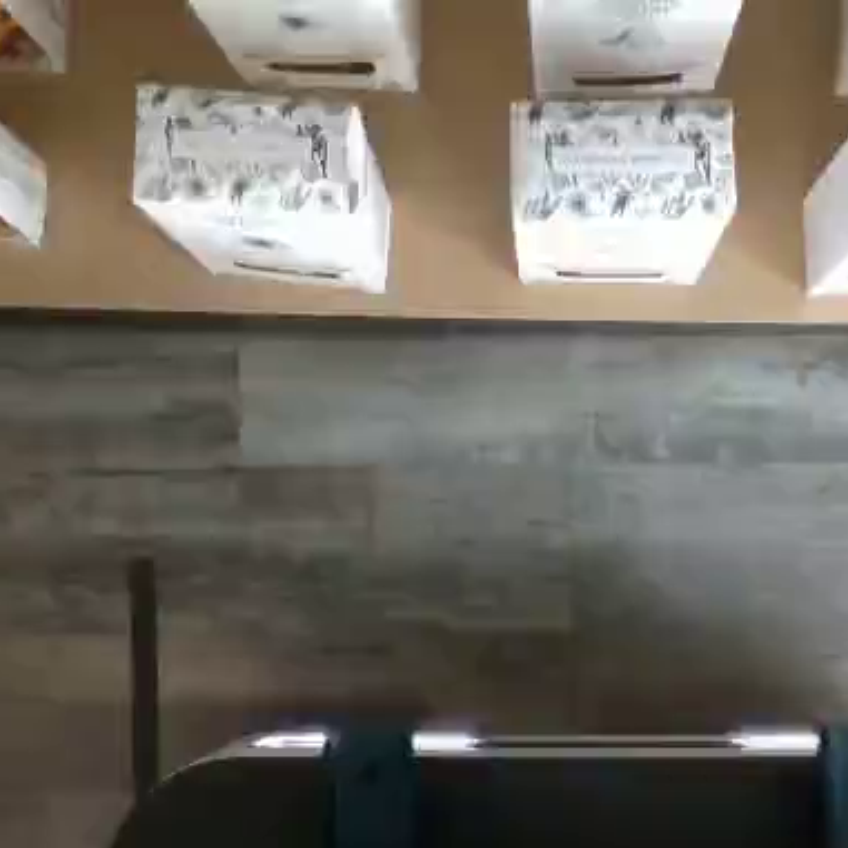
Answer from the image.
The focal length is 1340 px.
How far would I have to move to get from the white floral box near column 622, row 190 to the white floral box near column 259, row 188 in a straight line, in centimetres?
20.0 cm or so.

